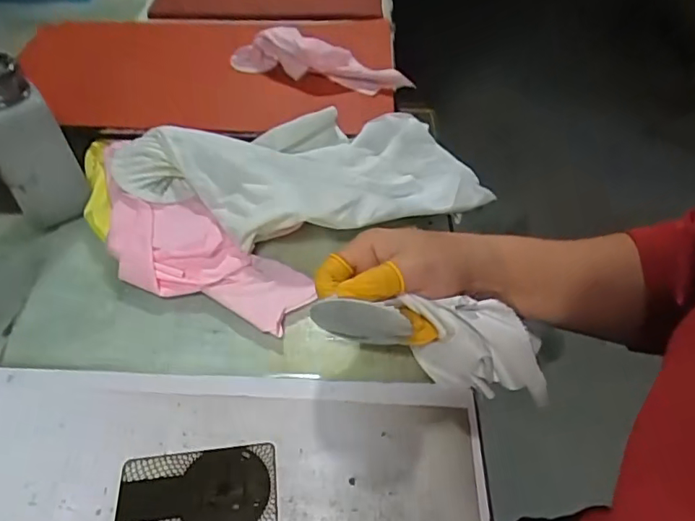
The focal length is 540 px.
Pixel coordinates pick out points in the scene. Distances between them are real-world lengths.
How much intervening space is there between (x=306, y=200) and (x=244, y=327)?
110mm

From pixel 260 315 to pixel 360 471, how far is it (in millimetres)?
130

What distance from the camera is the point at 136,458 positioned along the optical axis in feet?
1.03

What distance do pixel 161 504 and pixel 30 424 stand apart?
4.02 inches

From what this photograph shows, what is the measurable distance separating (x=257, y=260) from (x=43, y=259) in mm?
173

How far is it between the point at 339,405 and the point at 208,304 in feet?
0.42

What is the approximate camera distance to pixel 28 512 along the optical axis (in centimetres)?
29.4

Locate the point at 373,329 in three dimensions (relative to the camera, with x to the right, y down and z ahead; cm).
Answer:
(1.6, 4.2, 32.8)

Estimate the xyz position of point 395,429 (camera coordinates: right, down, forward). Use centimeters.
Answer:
(2.9, 10.2, 32.3)

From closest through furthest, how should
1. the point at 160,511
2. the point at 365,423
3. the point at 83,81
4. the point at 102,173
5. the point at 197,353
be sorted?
the point at 160,511, the point at 365,423, the point at 197,353, the point at 102,173, the point at 83,81

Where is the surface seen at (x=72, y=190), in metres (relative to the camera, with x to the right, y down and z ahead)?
(-0.223, -0.057, 0.437)

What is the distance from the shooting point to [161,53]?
0.51m

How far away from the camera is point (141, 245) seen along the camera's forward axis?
0.41 meters

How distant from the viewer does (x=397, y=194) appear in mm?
454

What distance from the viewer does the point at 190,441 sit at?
0.32 m

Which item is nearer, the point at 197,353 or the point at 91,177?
the point at 197,353

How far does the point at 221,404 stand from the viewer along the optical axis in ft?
1.10

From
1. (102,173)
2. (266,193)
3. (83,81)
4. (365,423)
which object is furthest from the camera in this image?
(83,81)

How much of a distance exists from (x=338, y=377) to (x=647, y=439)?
0.19 m

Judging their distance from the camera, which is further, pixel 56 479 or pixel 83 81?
pixel 83 81

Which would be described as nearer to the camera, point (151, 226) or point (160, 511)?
point (160, 511)

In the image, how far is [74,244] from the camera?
1.430 feet

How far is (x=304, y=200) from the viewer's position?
0.41m
